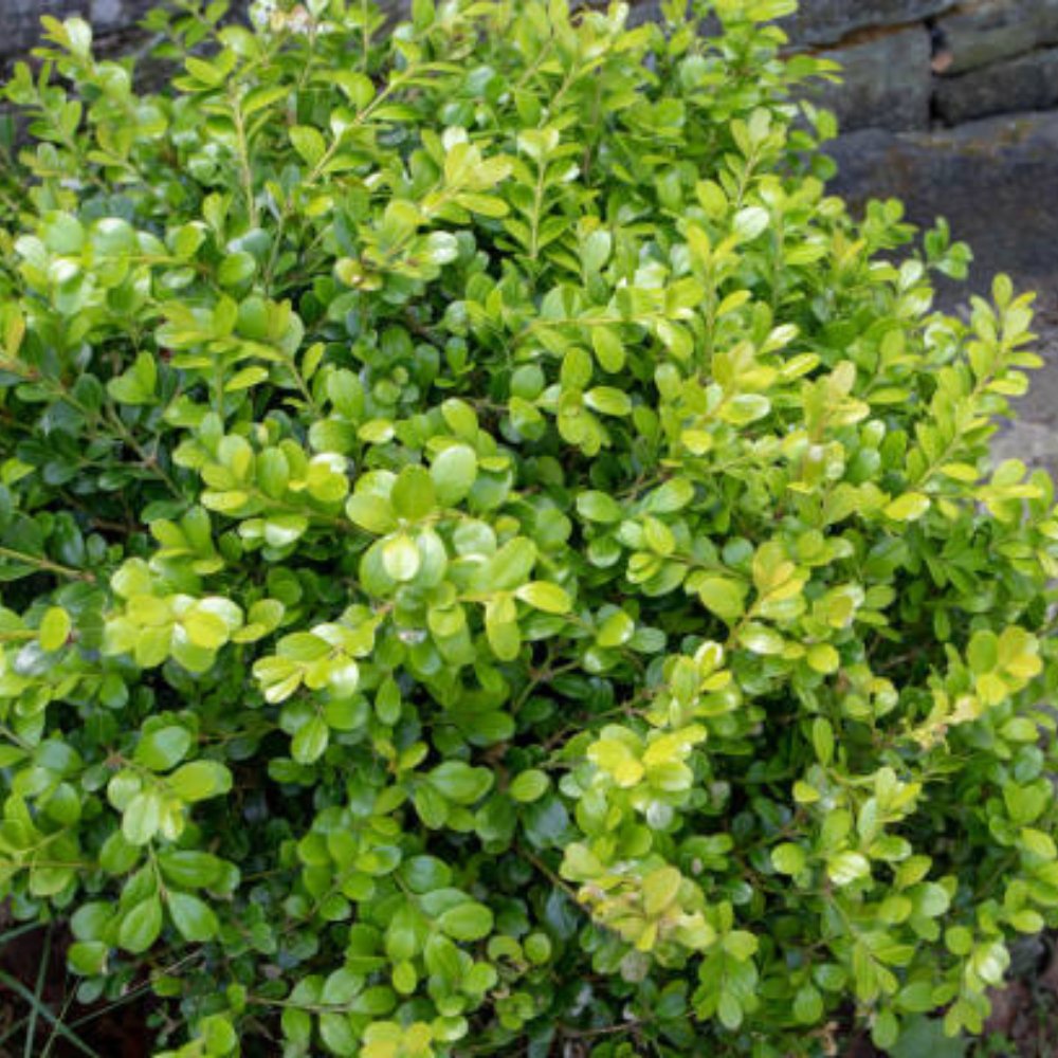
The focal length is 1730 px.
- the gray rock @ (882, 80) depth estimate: 1.7 meters
